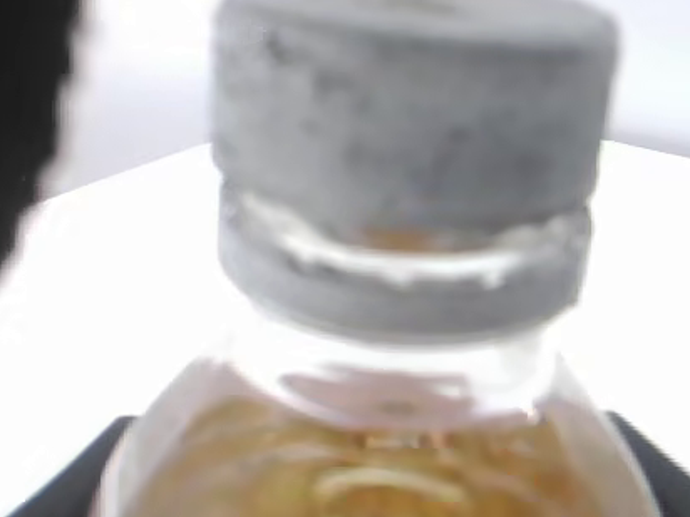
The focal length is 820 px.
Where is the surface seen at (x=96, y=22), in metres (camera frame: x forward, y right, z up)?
(0.655, -0.198, 0.188)

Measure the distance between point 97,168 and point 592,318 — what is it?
487 mm

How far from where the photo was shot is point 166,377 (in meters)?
0.36

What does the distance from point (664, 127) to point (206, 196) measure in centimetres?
31.8

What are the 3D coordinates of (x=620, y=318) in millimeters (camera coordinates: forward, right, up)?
(378, 126, -27)

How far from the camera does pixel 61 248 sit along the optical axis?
465mm

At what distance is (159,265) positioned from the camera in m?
0.45

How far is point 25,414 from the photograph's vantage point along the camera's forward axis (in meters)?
0.33

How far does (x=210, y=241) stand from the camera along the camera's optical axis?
18.85 inches

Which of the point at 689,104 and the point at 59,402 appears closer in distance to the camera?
the point at 59,402

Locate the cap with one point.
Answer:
(414, 111)

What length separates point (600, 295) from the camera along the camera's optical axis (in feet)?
1.30

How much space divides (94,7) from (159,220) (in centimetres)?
24.5

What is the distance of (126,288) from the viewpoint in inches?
16.58

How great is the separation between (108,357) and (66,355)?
0.74 inches

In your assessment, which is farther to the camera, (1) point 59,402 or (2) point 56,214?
(2) point 56,214

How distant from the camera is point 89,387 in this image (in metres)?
0.35
